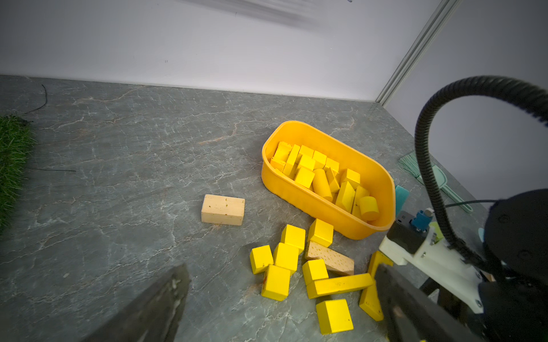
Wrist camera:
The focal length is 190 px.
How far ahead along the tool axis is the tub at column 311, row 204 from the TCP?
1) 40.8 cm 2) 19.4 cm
2)
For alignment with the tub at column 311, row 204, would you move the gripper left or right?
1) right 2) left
1)
